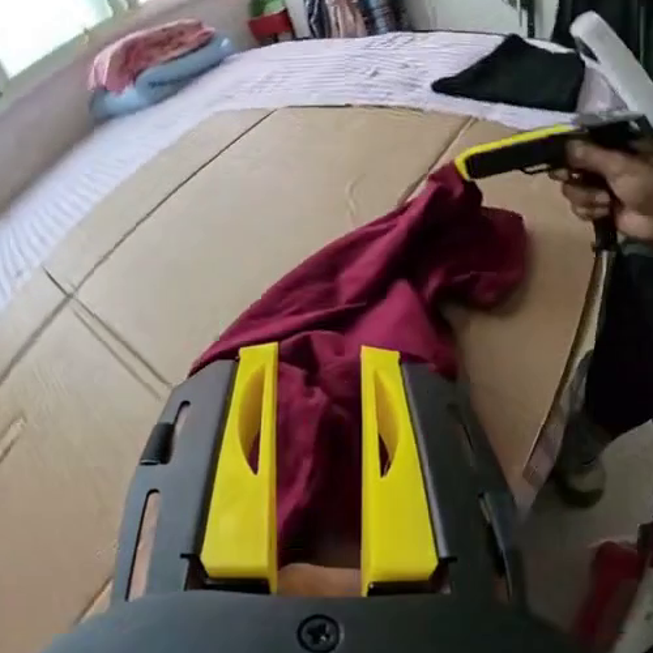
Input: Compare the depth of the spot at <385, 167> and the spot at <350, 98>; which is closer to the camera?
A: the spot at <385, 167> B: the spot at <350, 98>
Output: A: the spot at <385, 167>
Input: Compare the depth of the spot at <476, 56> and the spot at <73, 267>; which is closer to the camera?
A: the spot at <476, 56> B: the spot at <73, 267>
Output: B: the spot at <73, 267>
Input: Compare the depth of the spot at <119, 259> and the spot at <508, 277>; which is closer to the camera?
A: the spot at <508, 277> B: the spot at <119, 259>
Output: A: the spot at <508, 277>
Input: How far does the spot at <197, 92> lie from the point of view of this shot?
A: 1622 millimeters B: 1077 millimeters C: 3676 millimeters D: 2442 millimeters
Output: A: 1622 millimeters
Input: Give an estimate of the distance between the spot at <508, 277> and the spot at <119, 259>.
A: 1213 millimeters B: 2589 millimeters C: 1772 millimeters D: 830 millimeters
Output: D: 830 millimeters
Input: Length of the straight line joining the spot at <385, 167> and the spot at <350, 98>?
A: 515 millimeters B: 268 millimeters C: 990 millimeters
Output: A: 515 millimeters
